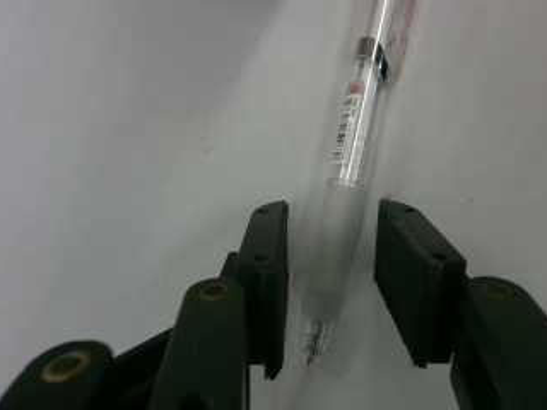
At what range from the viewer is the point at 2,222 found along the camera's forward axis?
12.5 centimetres

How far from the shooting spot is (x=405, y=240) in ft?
0.252

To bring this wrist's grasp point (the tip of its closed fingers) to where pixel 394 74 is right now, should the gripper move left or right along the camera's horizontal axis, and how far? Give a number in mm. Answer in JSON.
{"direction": "right", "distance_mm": 19}

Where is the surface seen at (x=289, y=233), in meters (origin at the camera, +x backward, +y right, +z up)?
(-0.115, 0.005, -0.009)

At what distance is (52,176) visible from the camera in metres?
0.124

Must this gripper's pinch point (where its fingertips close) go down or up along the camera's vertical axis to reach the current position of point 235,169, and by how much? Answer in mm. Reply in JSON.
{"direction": "up", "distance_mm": 19}

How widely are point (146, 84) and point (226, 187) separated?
42 mm

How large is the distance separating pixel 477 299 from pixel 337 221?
5.1 cm

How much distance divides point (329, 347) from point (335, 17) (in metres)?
0.103

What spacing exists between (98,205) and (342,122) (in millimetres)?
81

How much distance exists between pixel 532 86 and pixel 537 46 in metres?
0.013

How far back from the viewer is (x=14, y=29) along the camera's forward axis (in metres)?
0.127

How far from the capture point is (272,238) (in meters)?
0.079

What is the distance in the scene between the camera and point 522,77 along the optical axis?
0.361 ft

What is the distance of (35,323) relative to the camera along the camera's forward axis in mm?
122

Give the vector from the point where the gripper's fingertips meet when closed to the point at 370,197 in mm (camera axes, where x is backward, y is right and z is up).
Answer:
(-1, 12, 10)

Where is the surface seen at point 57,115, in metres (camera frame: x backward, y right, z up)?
(-0.125, -0.069, 0.029)

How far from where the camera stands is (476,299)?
0.063 meters

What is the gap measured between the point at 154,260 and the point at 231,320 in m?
0.066

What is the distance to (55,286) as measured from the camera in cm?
12.2

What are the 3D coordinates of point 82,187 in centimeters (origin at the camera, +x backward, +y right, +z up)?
(-12.3, -6.0, 0.6)

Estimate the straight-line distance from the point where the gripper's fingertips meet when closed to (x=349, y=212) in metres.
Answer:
0.007
